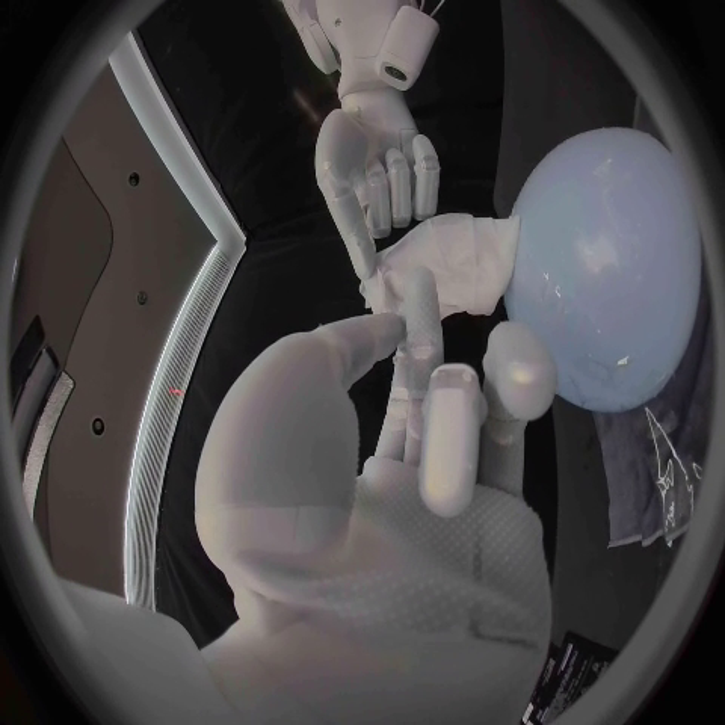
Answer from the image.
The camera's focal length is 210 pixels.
Check which of pixel (337,292) and pixel (322,246) is farther from the camera.
Answer:
pixel (322,246)
Between pixel (207,269) and pixel (287,145), what's closest to the camera?
Answer:
pixel (287,145)
Depth estimate for pixel (302,174), please.
Answer:
93 centimetres
More than 200 centimetres between the camera and pixel (257,233)? (Y/N)
Answer:
N
What distance separates pixel (351,298) from the camera?
Answer:
83 centimetres
Estimate, in the real 3D scene, the distance from pixel (337,292) to pixel (302,174).
Answer:
64 centimetres
